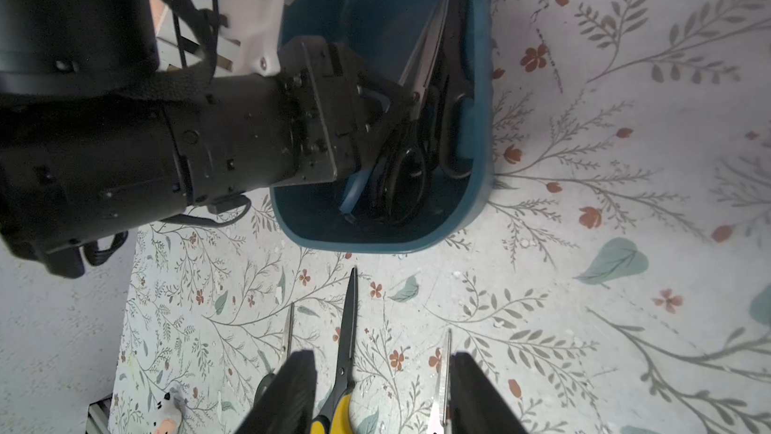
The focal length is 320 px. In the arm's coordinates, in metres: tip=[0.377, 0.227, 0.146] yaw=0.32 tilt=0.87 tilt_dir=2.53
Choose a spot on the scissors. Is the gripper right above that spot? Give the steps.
Scissors: pixel (331, 426)
Going straight down, the gripper lands at: (499, 313)
Gap right in the picture ≈ -0.135 m
Gap up in the picture ≈ -0.093 m
Picture right, in the arm's axes = (cos(yaw), sin(yaw)) = (cos(0.32), sin(0.32)) = (0.949, 0.315)
Picture up, in the arm's axes = (-sin(yaw), cos(yaw)) = (-0.315, 0.949)
Move = gap right × picture right + gap up × picture up = -0.135 × (0.949, 0.315) + (-0.093) × (-0.315, 0.949) = (-0.099, -0.131) m
New position = tip + move = (0.377, 0.227) + (-0.099, -0.131) = (0.278, 0.096) m
Length of the move = √((-0.099)² + (-0.131)²) = 0.164 m
Lined up (within 0.02 m)? 0.164 ≥ 0.02, so no
